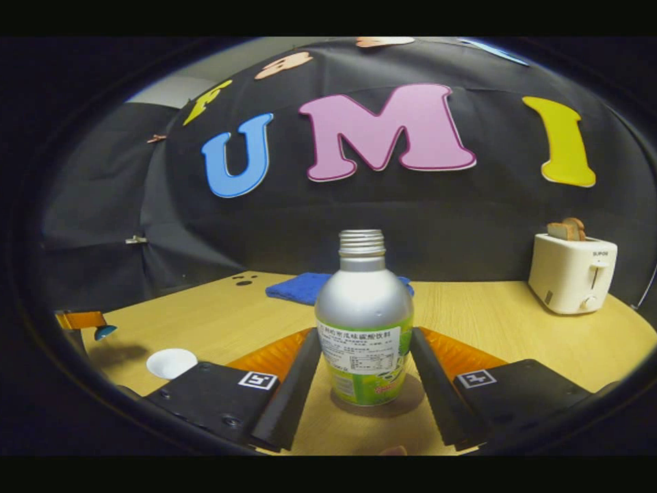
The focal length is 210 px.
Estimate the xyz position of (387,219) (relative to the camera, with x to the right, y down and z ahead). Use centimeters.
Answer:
(12.5, -6.8, 43.5)

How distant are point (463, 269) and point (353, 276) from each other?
40.1 cm

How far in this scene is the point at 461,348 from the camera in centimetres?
8.8

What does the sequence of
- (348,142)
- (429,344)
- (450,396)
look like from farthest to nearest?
(348,142) > (429,344) > (450,396)

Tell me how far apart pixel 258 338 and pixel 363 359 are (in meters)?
0.26

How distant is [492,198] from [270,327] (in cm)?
52.0

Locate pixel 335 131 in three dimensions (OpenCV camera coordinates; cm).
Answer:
(0.2, -29.4, 39.0)

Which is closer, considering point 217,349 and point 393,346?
point 393,346

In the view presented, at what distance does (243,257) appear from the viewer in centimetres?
70.0

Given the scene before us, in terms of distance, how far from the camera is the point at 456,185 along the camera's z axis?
33.6 cm

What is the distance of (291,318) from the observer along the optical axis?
1.245 ft

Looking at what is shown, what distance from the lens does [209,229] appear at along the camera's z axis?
68.7 centimetres

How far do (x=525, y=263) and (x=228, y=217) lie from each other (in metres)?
0.88

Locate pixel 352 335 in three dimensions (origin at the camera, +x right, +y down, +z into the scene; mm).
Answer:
(12, 56, 106)

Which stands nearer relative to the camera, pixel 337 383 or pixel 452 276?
pixel 337 383

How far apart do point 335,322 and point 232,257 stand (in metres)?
0.73

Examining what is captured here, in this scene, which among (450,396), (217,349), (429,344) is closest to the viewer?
(450,396)

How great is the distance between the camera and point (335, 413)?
13.4 cm

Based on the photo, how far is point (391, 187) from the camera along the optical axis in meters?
0.40

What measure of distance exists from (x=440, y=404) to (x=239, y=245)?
73.1cm

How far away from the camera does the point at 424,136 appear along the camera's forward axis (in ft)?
1.05

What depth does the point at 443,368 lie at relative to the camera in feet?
0.24

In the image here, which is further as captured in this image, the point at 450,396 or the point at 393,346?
the point at 393,346
